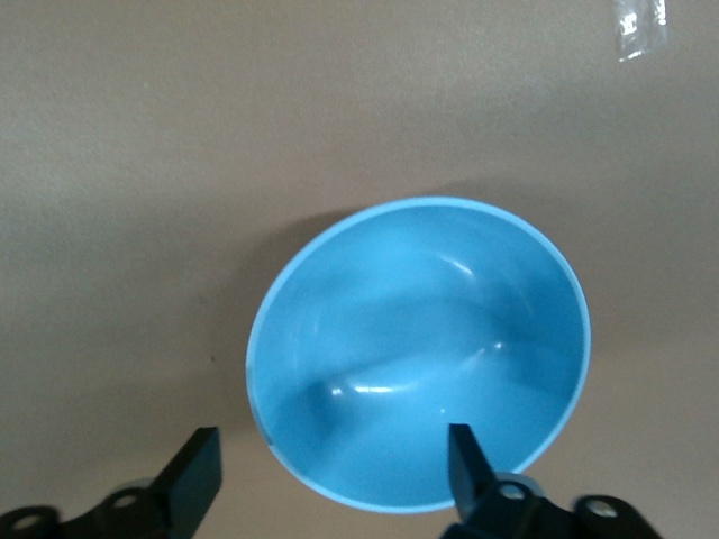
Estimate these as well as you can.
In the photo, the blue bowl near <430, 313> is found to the right of the gripper.
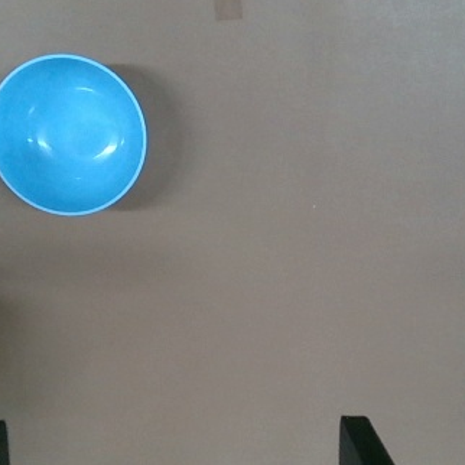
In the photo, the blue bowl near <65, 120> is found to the left of the gripper.
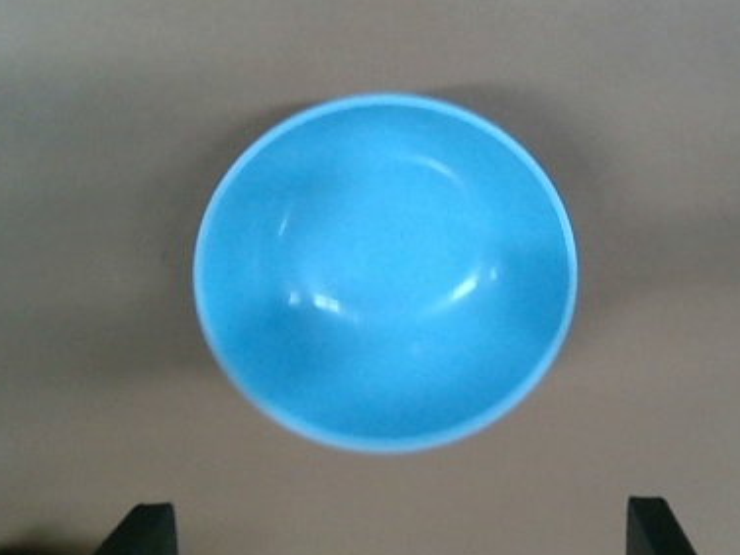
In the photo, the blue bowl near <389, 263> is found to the left of the gripper.
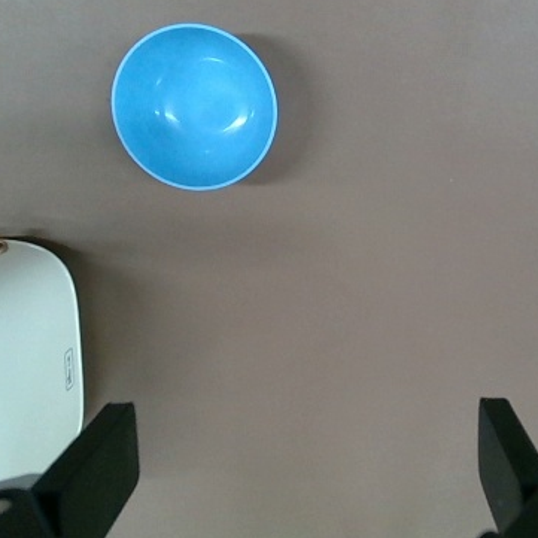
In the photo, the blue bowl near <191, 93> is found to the left of the gripper.
